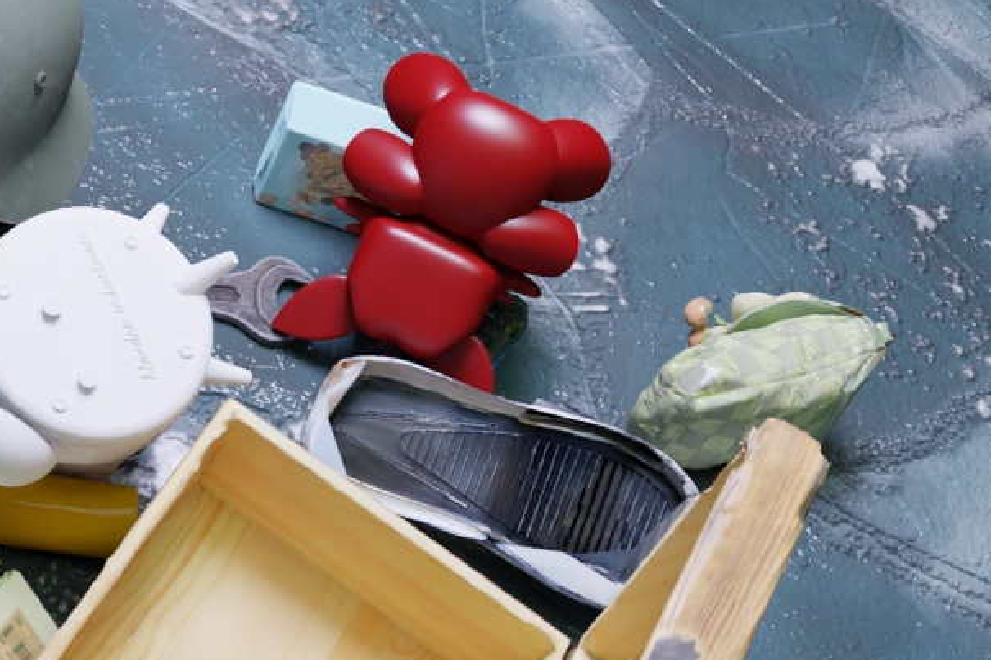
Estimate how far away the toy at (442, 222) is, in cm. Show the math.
Opposite edges: (433, 54), (317, 340)
Physical size across the view ≈ 19.6 cm
Size in the image = √((433 - 317)² + (340 - 54)²) = 309 px
Focal length ≈ 1500 px
Depth = focal length · physical size / size in the image = 1500 · 19.6 / 309 = 95.1 cm
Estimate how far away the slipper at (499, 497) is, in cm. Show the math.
Opposite edges: (322, 382), (656, 544)
Physical size across the view ≈ 23.1 cm
Size in the image = √((656 - 322)² + (544 - 382)²) = 371 px
Depth = focal length · physical size / size in the image = 1500 · 23.1 / 371 = 93.4 cm
